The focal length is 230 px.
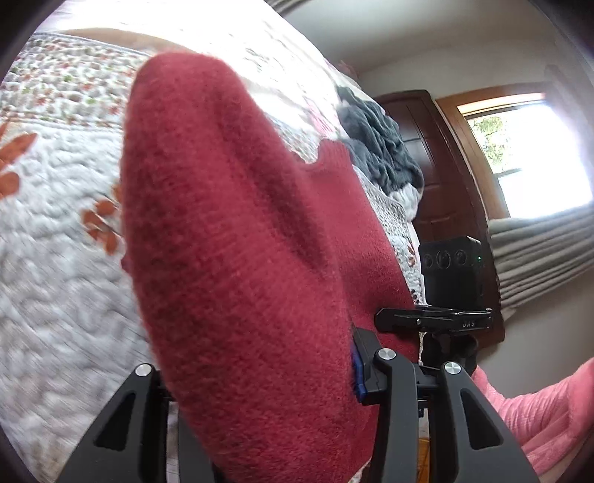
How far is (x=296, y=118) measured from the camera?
0.46 meters

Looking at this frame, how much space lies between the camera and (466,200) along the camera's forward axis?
1.05m

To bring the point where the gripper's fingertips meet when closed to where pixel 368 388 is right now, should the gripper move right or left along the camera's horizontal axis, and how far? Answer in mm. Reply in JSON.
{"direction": "right", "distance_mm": 25}

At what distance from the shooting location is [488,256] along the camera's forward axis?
0.98m

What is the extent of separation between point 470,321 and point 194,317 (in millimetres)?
179

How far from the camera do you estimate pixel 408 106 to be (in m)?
1.23

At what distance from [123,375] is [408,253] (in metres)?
0.91

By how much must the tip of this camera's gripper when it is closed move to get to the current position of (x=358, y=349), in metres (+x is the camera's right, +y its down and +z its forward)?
(0.026, 0.006, -0.043)

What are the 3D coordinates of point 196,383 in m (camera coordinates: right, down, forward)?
(-0.028, 0.037, 0.052)

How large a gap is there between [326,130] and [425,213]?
2.774 ft

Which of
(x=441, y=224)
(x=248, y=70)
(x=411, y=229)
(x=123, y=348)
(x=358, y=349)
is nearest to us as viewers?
(x=358, y=349)

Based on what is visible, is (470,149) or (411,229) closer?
(411,229)

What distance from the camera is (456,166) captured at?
1.09 m

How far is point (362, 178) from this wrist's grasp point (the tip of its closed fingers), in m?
0.60

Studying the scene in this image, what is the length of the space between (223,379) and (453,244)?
239 mm

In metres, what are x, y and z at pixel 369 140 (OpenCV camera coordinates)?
(0.283, -0.441, 0.792)

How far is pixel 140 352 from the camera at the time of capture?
0.12m

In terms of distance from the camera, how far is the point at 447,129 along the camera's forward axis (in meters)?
1.13

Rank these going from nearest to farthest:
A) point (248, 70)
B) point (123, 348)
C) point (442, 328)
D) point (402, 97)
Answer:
point (123, 348), point (442, 328), point (248, 70), point (402, 97)

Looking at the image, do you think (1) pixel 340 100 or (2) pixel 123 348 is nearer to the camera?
(2) pixel 123 348

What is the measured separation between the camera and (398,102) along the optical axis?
49.73 inches

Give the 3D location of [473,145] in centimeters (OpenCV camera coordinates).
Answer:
(121.3, -73.9, 109.0)

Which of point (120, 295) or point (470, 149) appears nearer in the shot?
point (120, 295)

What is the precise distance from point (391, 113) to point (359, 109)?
744mm

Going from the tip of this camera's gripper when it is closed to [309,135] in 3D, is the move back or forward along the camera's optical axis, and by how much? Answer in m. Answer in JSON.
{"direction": "forward", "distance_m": 0.346}

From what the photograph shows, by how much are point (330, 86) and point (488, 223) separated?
3.704ft

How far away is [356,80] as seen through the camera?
4.762 ft
